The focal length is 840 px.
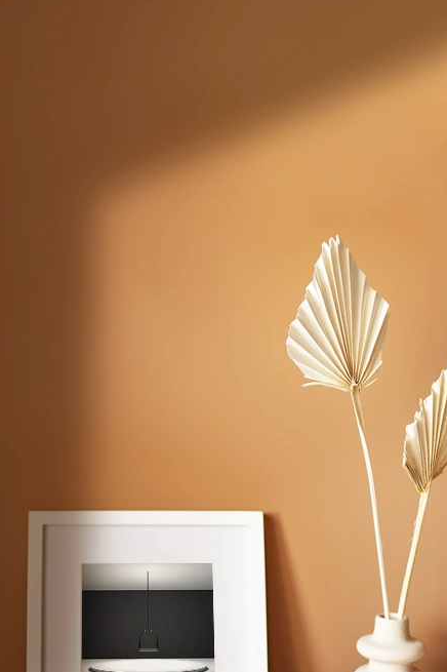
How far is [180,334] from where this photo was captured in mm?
1139

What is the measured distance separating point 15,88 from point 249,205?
14.1 inches

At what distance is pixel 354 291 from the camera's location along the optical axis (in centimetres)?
98

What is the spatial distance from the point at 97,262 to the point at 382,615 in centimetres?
60

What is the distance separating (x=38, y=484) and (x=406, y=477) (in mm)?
498

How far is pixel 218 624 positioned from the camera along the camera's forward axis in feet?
3.57

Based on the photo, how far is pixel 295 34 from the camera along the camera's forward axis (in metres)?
1.15

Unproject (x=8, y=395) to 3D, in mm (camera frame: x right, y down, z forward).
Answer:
(-292, 81, 1148)

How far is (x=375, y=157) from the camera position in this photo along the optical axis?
113 cm

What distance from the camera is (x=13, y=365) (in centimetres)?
115

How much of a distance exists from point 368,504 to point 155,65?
661mm

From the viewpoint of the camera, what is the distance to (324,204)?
1.13 m

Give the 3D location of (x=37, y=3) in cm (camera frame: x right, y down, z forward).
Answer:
(-25, -45, 117)

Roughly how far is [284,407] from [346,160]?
1.13ft

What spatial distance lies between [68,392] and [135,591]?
28cm

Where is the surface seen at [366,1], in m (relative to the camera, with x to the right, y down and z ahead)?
(0.19, -0.45, 1.14)

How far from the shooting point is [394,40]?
1137mm

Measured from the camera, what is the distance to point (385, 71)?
3.73ft
